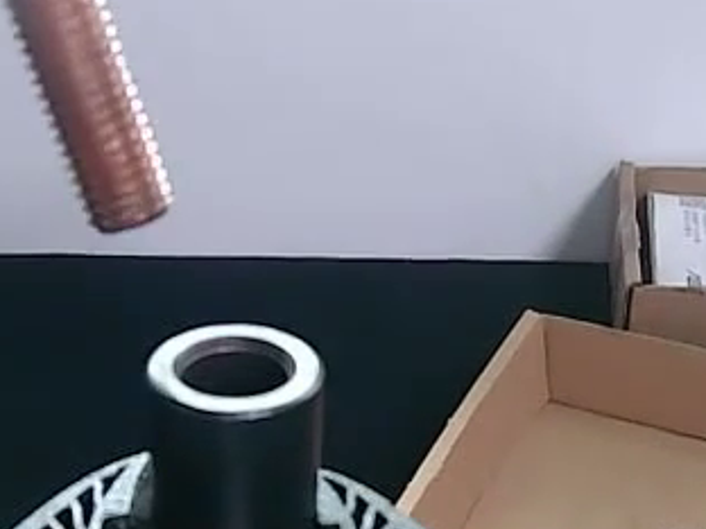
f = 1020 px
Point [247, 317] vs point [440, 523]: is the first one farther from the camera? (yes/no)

yes

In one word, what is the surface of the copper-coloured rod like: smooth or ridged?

Ridged

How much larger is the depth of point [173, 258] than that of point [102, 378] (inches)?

3.5 inches

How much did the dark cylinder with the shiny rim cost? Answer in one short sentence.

The photo can't show what it cost.

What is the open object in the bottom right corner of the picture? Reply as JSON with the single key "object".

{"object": "cardboard box"}

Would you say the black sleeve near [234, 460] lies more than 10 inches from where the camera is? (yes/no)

no

